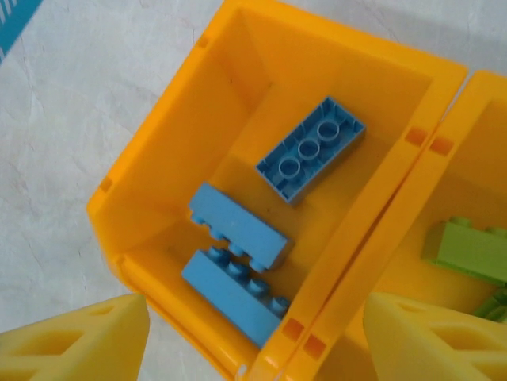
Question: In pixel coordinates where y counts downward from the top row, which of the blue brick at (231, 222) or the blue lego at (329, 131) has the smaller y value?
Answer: the blue lego

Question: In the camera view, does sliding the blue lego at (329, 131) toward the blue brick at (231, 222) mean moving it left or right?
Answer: left

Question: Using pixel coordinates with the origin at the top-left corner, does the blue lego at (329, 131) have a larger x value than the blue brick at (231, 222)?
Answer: yes

